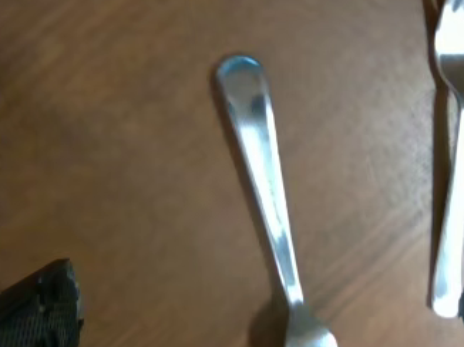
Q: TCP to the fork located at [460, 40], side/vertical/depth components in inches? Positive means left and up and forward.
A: [-3.4, 0.6, 5.4]
